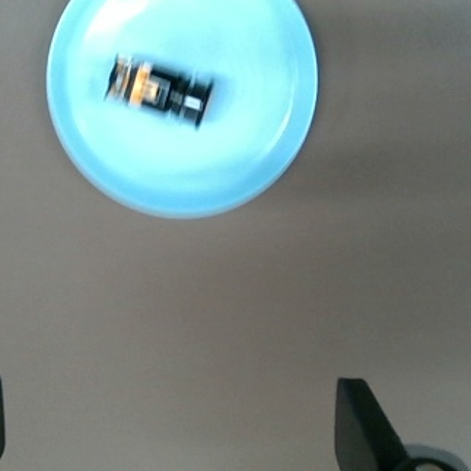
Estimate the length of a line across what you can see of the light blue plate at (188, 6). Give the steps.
True size: about 18.5 cm
Edges: (47, 78), (317, 78)
Size in pixels = 317 - 47 = 270 px
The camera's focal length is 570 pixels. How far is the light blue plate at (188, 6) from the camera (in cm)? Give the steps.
Distance = focal length * true size / size in pixels = 570 * 18.5 / 270 = 39.1 cm
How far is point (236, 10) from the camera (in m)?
0.38
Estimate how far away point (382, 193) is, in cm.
43.1
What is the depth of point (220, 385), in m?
0.48
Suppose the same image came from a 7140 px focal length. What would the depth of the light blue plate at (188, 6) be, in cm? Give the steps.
Distance = focal length * true size / size in pixels = 7140 * 18.5 / 270 = 489.2 cm
